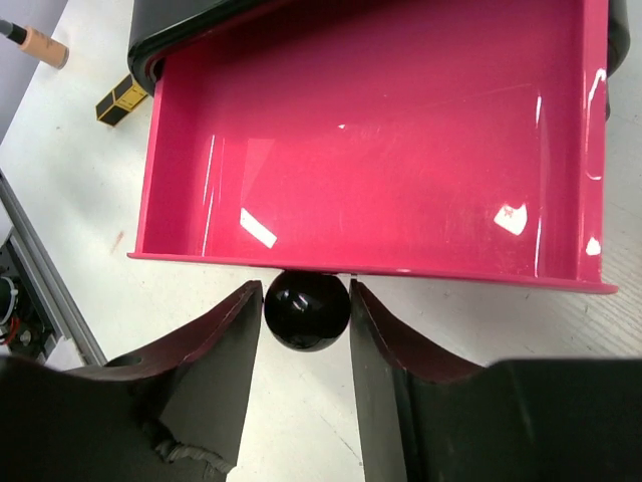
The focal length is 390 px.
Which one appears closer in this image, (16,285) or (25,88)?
(16,285)

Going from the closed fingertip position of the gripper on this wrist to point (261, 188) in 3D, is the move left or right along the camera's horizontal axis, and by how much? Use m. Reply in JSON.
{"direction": "left", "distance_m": 0.021}

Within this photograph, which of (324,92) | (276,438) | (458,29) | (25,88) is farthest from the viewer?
(25,88)

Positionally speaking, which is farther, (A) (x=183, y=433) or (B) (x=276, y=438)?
(B) (x=276, y=438)

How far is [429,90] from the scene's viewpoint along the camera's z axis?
14.2 centimetres

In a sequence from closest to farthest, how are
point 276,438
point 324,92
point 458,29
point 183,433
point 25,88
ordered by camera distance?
point 183,433
point 458,29
point 324,92
point 276,438
point 25,88

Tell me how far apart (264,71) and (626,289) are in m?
0.220

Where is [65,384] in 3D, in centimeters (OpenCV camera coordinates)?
(-2.7, 1.4, 4.1)

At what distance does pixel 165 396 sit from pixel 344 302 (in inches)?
3.39

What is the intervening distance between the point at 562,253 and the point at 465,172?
0.041 m

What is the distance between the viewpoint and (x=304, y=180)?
0.167 metres

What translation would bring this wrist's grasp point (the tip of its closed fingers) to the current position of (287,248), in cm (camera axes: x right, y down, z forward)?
(-0.8, -1.6, 1.9)

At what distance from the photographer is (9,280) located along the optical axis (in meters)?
0.535

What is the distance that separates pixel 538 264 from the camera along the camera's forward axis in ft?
0.401

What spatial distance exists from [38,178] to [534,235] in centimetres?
67.8

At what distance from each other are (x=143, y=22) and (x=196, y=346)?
13.9 centimetres

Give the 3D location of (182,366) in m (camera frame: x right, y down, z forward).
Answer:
(-0.025, 0.022, 0.071)

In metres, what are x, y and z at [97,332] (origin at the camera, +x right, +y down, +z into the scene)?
(-0.258, 0.099, 0.449)

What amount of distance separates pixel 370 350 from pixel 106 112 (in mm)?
505

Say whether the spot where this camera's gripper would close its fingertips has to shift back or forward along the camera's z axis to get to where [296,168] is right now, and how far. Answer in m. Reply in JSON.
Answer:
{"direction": "forward", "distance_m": 0.020}

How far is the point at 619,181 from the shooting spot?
22.0 cm

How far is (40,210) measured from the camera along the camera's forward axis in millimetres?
563

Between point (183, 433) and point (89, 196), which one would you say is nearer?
point (183, 433)

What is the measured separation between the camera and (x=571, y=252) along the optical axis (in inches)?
4.42

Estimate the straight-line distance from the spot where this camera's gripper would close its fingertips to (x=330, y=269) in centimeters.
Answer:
1.8

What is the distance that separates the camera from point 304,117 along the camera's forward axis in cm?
16.7

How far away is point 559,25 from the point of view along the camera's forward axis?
0.120 metres
